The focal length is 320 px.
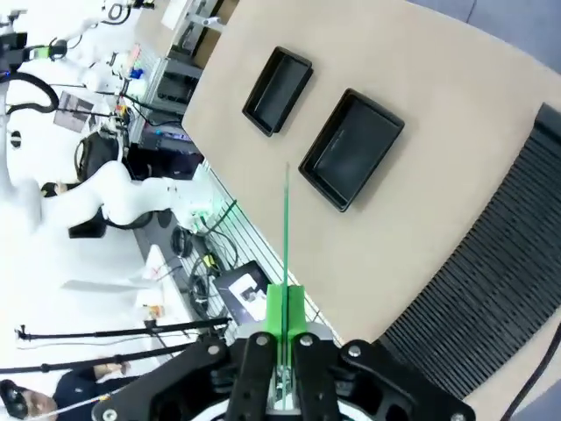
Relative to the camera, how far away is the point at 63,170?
275.7cm

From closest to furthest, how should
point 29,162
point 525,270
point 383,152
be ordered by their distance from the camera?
point 525,270 < point 383,152 < point 29,162

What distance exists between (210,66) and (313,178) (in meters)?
0.62

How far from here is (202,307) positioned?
3.824 ft

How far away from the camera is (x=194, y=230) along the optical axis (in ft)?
3.66

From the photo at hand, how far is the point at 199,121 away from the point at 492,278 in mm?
906

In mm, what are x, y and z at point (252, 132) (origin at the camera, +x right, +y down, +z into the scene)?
(-71, -217, 767)

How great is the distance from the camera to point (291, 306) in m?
0.13

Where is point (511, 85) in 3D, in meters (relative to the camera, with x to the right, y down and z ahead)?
(0.349, -0.201, 0.351)

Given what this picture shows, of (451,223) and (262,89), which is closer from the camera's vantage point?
(451,223)

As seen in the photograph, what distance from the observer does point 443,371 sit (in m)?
0.40

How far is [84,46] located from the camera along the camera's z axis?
2.04 m

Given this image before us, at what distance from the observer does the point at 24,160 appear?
2401 mm

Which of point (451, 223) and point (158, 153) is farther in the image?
point (158, 153)

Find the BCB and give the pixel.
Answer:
(286, 223)

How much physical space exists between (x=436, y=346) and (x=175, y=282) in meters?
1.15

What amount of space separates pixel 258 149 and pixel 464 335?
1.946ft

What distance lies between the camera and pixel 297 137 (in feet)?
2.16
